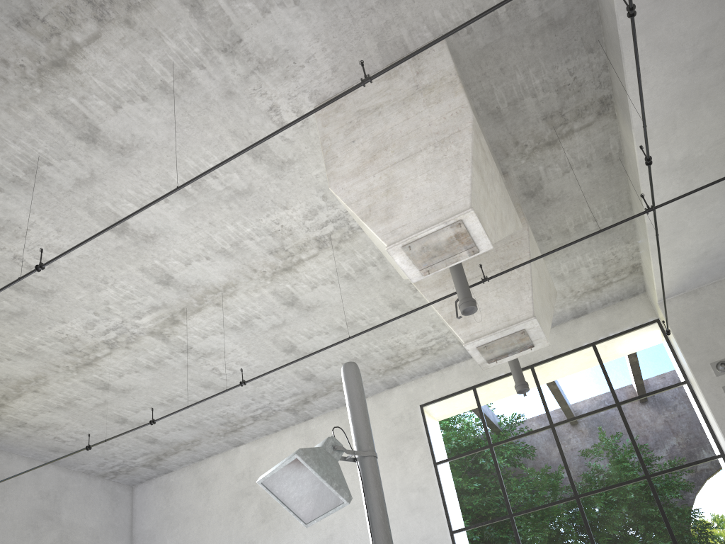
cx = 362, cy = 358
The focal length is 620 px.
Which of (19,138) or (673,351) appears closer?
(19,138)

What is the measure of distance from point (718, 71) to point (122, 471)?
670 inches

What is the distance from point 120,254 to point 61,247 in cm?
89

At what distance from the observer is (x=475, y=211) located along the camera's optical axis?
6708mm

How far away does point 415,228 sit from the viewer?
6.94 metres

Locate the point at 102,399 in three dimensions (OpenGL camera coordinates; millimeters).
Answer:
(-6062, -962, -14488)

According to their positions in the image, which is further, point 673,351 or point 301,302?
point 673,351

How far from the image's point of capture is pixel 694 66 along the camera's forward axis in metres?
8.12

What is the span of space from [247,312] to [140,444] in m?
6.63

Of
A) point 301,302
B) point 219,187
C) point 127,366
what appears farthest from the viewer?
point 127,366

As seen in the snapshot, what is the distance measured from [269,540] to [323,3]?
13.0 m

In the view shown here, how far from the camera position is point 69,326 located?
11.9m

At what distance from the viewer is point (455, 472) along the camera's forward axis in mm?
29070

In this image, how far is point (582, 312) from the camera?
14748mm

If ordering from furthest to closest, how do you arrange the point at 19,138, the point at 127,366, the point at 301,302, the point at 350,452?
1. the point at 127,366
2. the point at 301,302
3. the point at 19,138
4. the point at 350,452

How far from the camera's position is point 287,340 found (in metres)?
13.6

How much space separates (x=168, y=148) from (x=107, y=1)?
2098 mm

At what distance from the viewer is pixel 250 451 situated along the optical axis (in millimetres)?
17860

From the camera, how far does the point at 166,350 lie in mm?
13152

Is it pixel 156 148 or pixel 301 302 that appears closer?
pixel 156 148

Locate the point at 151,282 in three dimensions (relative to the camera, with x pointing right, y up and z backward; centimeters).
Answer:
(-380, 136, -1118)

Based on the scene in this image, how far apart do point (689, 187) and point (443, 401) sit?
1994cm

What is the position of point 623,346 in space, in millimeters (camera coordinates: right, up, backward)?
(12106, 548, -28856)
